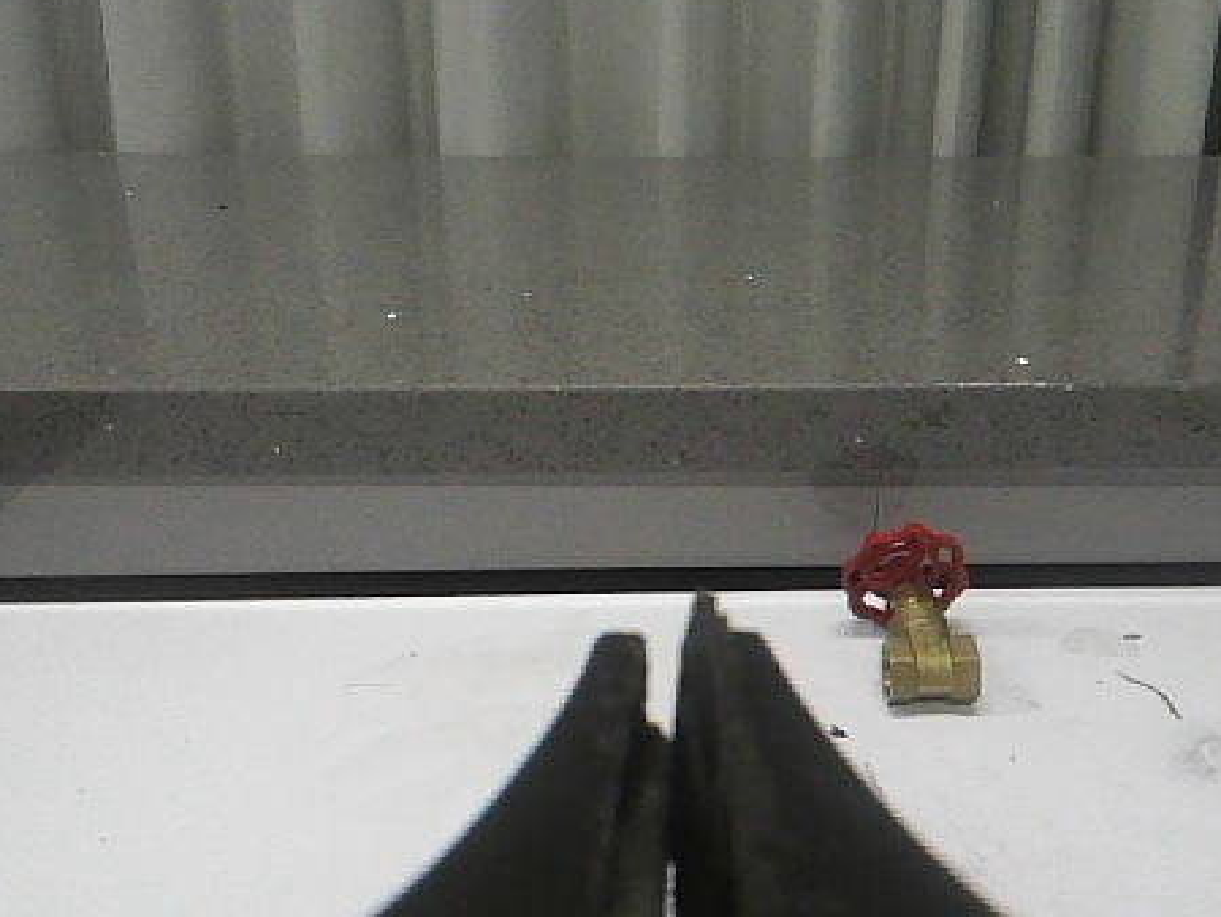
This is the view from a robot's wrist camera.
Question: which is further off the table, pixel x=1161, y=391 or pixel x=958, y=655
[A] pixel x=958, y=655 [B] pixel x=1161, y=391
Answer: B

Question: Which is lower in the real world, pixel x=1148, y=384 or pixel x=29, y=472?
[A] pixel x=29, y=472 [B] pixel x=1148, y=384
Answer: A

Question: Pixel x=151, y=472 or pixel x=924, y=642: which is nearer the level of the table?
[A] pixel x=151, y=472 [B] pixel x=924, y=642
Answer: B

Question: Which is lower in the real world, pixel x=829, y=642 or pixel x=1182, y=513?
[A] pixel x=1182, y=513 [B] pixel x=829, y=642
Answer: B

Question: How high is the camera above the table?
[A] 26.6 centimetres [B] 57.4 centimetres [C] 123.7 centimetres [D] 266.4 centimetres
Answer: A

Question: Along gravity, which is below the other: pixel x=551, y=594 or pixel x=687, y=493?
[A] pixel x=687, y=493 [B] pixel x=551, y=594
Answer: B

